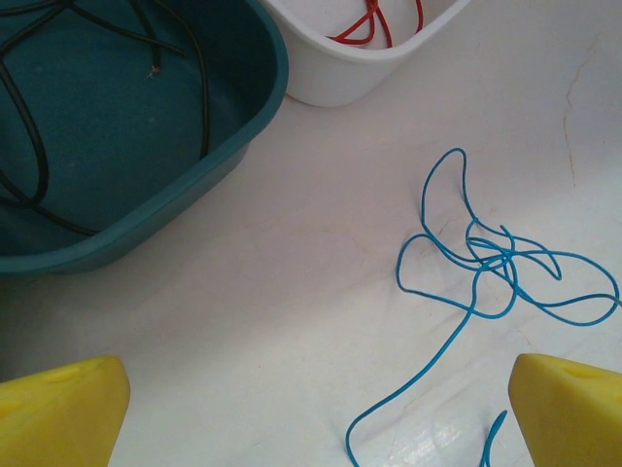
Which is the far one, pixel x=557, y=182 or pixel x=153, y=287?
Pixel x=557, y=182.
Which is the far one, pixel x=31, y=439 or pixel x=155, y=305?
Pixel x=155, y=305.
Taking depth into account, what's the distance between pixel x=399, y=426 and pixel x=31, y=439? Answer in mm.
183 mm.
camera to pixel x=79, y=164 distance pls
Answer in mm.
194 mm.
Tell me the distance from the viewpoint to pixel x=399, y=426. Answer in mm.
205 mm.
Could you estimate how far pixel x=210, y=251 is from the camera? Answer in mm.
203 mm.
How far is pixel x=557, y=182 to pixel x=210, y=251? Answer in mm.
264 mm.
